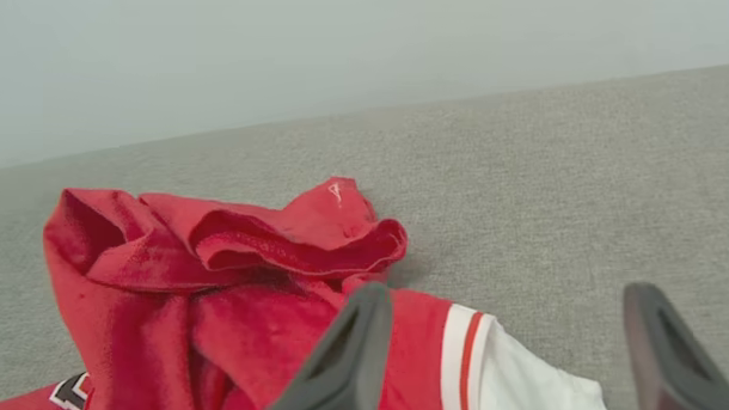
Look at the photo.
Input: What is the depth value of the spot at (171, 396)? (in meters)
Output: 0.24 m
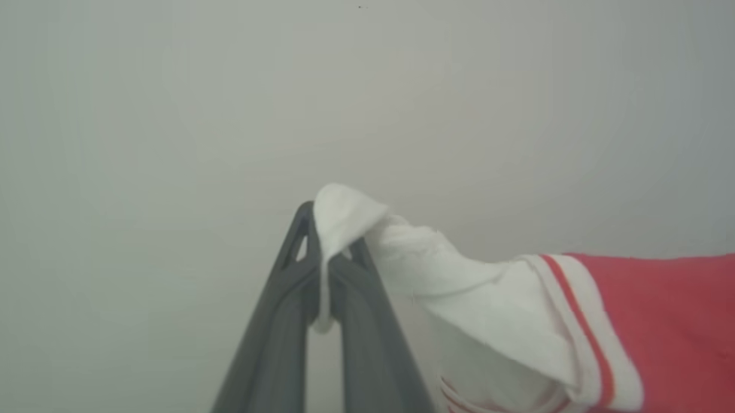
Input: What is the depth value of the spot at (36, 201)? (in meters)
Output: 0.38 m
